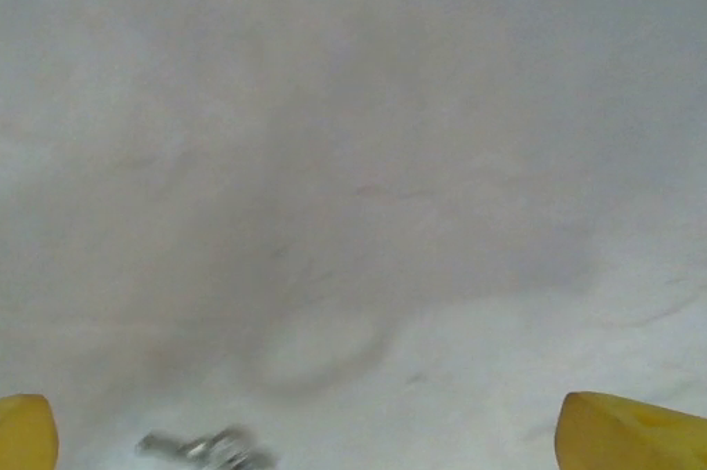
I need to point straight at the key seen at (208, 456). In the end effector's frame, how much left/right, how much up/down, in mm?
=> You'd move 29 mm to the left and 67 mm down.
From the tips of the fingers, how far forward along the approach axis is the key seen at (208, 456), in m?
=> Something like 0.050 m.
